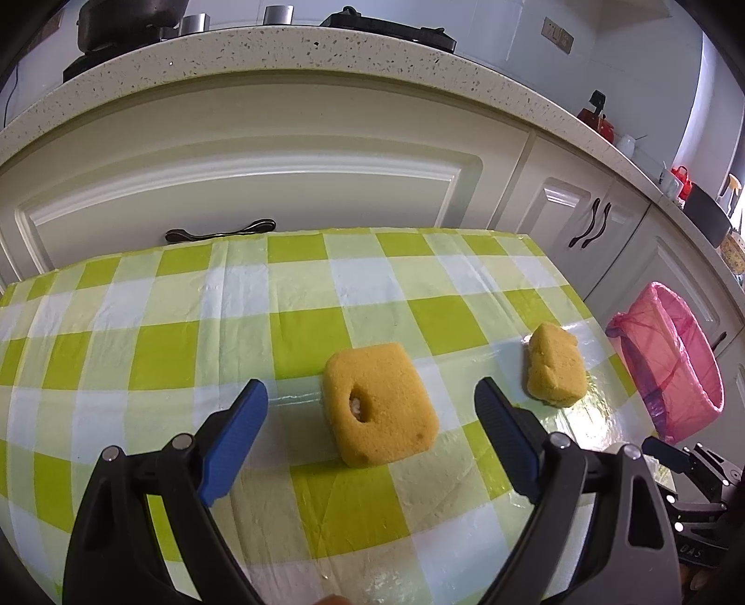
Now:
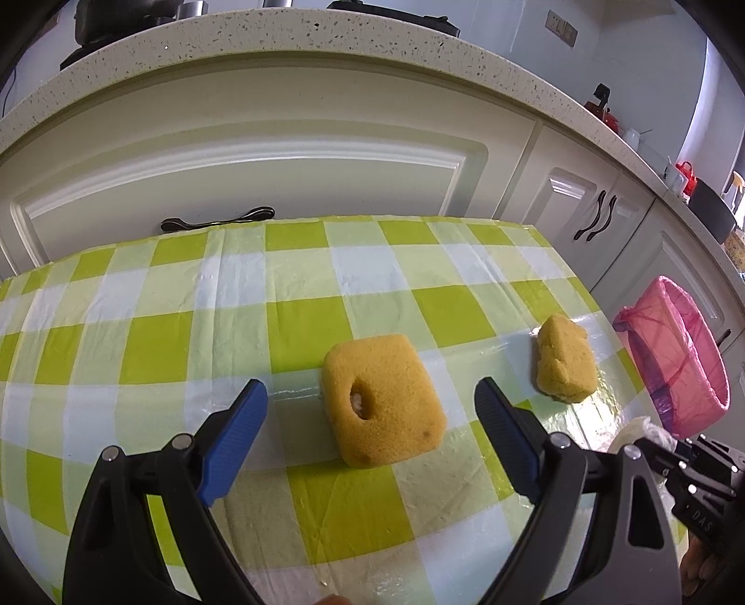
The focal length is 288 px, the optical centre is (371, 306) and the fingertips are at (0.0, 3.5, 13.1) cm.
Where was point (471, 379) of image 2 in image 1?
[465, 383]
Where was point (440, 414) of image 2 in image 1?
[433, 417]
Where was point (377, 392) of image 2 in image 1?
[374, 397]
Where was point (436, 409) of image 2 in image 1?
[429, 412]
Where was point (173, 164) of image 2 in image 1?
[178, 177]
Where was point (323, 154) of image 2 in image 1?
[323, 168]
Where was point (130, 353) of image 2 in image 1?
[139, 360]
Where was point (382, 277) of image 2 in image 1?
[379, 288]
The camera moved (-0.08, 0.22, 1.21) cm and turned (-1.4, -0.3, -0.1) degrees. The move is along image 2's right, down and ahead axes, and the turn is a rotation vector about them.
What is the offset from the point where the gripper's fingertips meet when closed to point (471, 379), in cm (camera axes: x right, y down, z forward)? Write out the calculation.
Match in image 1: (465, 383)
Lens distortion: small
Without the rotation = (465, 383) rotated by (1.4, 0.3, 0.1) degrees = (466, 376)
Shift in x = 466 - 471 = -5 px, too small to triangulate
Depth by eye ~ 18.6 cm
Right of the camera ~ 7.0 cm
Down from the camera ~ 5.0 cm
Offset = (right, down, depth) - fingertips = (7.0, 5.0, 18.6) - (0.0, 3.5, 13.1) = (7.0, 1.5, 5.5) cm
Would closing now pinch that exact spot? no
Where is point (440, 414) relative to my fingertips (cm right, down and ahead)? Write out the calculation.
Match in image 1: (433, 417)
Lens distortion: small
Without the rotation = (433, 417) rotated by (1.4, 0.3, 0.1) degrees = (434, 409)
Shift in x = 434 - 440 = -6 px, too small to triangulate
Depth by eye ~ 13.6 cm
Right of the camera ~ 3.5 cm
Down from the camera ~ 5.5 cm
Offset = (right, down, depth) - fingertips = (3.5, 5.5, 13.6) - (0.0, 3.5, 13.1) = (3.5, 2.0, 0.5) cm
Would closing now pinch that exact spot? no
